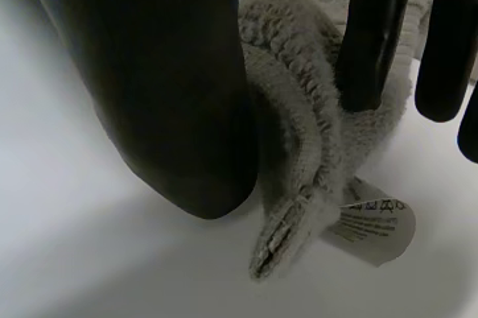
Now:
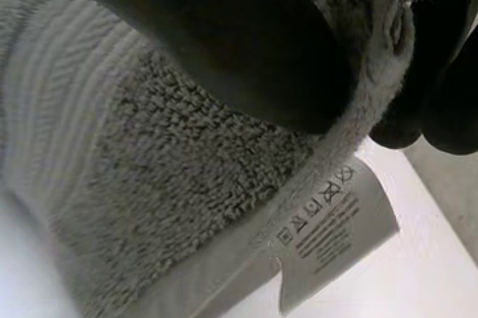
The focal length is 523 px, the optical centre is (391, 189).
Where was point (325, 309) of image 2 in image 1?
out of view
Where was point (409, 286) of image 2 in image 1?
out of view
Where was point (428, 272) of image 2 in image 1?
out of view
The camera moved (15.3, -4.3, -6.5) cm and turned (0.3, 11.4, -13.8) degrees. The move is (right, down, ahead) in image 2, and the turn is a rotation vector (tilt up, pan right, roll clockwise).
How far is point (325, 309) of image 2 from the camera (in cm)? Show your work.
Same point in image 1: out of view, so can't triangulate
Depth ≈ 42.8 cm
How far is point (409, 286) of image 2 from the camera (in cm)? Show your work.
Same point in image 1: out of view, so can't triangulate
Depth ≈ 55.2 cm
